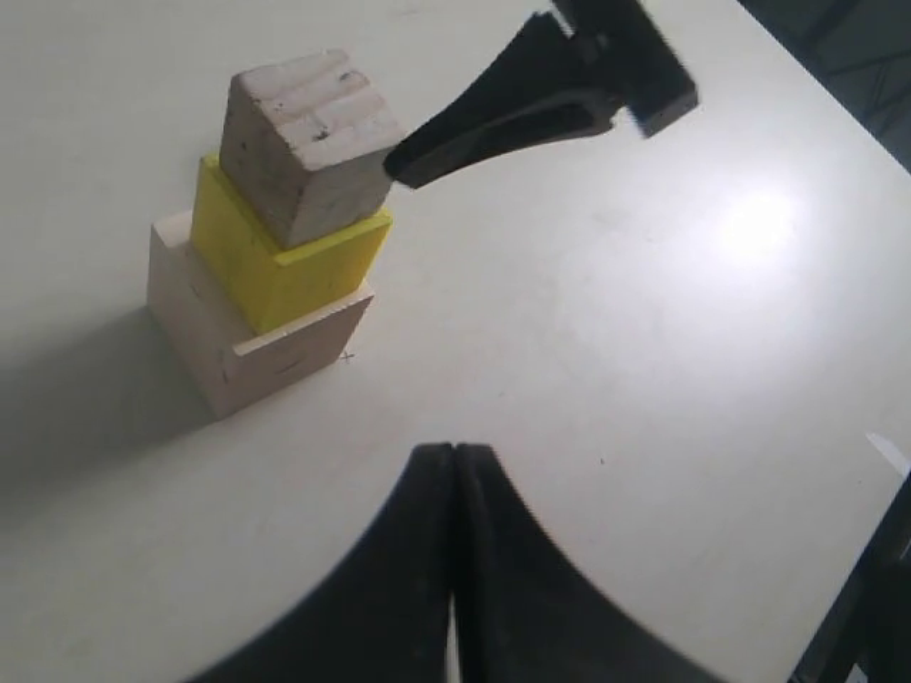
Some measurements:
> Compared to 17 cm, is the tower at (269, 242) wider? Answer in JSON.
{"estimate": false}
